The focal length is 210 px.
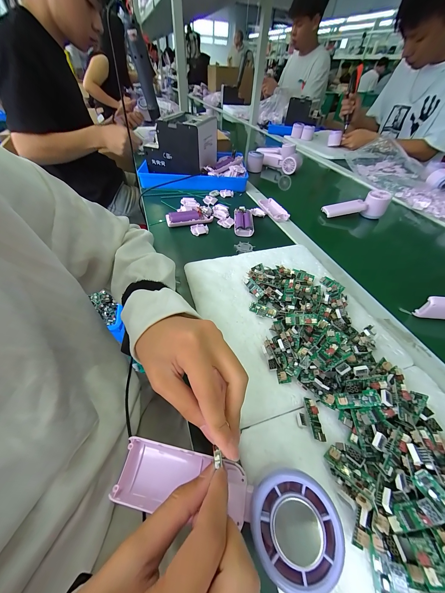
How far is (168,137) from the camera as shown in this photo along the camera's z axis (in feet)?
1.802

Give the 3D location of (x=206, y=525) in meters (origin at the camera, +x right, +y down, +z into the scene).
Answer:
(-0.009, 0.127, 0.115)

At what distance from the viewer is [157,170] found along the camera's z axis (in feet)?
2.059

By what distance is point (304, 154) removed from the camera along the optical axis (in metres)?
0.934

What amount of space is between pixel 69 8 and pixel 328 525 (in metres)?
1.144

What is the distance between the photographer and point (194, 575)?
0.098 meters

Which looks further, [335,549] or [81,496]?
[81,496]

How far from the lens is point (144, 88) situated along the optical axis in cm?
55.8

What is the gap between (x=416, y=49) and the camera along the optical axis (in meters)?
0.719

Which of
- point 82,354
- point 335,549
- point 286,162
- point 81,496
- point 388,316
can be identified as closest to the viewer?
point 335,549

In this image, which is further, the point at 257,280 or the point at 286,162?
the point at 286,162

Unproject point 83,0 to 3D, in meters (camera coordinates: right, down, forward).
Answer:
(-0.385, -0.820, 0.576)

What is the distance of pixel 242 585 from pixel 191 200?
593mm

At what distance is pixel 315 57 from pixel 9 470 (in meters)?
1.955

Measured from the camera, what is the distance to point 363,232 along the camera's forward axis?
565mm

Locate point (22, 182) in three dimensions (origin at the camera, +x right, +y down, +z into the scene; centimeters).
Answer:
(-17.9, -10.2, 18.6)

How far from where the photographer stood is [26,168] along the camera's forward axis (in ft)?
0.639

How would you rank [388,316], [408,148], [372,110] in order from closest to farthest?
1. [388,316]
2. [408,148]
3. [372,110]

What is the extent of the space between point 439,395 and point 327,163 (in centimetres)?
96.5

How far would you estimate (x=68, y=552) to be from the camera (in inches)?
8.10

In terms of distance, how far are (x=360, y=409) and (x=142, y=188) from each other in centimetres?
69.2

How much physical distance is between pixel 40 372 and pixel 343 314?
0.362 metres

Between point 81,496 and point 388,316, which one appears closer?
point 81,496
